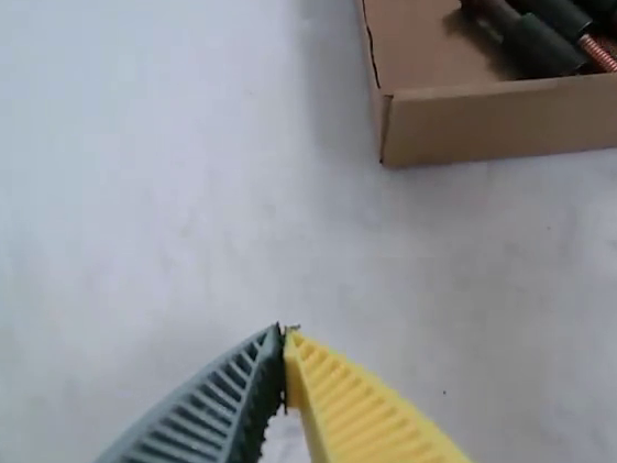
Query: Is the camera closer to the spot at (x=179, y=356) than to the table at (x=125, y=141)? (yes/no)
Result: Yes.
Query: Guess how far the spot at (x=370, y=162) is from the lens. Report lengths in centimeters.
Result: About 20.4 centimeters.
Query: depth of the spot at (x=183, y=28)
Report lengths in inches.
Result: About 9.7 inches.
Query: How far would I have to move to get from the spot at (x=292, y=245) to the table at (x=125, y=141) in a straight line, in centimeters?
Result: About 9.0 centimeters.
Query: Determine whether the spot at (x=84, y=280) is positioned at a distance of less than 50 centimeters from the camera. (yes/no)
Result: Yes.
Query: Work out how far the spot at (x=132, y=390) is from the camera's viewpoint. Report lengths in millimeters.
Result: About 172 millimeters.
